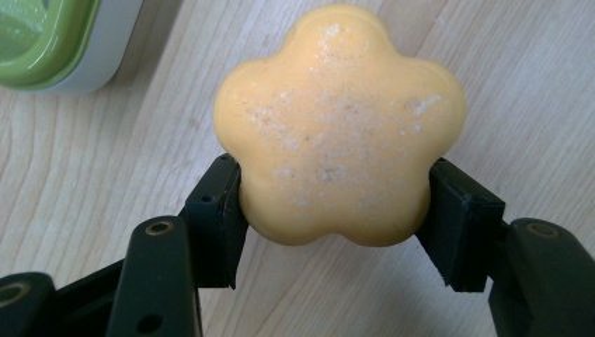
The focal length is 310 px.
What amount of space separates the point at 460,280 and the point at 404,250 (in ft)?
0.19

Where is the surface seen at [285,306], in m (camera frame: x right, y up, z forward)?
(-0.005, -0.060, 0.133)

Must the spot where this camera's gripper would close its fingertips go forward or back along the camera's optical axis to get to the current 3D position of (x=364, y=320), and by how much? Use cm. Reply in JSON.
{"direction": "forward", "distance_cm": 2.0}

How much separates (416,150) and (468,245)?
0.02 meters

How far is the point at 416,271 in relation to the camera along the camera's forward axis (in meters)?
0.13

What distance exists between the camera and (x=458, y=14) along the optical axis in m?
0.11

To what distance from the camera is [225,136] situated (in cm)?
6.8

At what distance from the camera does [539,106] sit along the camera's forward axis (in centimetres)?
11.4

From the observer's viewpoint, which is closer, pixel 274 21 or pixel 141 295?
pixel 141 295

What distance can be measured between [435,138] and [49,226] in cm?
16.0

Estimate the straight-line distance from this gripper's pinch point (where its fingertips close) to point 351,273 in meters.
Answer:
0.05

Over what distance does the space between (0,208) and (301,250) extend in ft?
0.44

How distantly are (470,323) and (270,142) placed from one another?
0.412 feet

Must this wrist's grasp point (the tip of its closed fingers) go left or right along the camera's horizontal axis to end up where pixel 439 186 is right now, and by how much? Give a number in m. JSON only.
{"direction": "right", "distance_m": 0.024}

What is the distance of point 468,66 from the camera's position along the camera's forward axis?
0.374 ft

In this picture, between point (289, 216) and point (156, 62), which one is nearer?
point (289, 216)

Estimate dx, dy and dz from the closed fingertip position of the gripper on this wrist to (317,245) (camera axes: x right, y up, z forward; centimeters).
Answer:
(-0.1, -3.0, 1.6)

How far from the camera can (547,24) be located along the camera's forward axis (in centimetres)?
11.0

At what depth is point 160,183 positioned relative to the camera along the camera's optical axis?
129 mm

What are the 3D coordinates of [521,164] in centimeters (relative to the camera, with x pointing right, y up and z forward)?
(8.7, 0.1, 11.8)

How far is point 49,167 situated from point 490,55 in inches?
7.28

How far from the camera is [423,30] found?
113 mm

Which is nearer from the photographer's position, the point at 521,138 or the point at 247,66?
the point at 247,66

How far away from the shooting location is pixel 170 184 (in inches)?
5.05

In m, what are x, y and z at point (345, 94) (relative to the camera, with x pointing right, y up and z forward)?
(0.010, 0.015, 0.061)
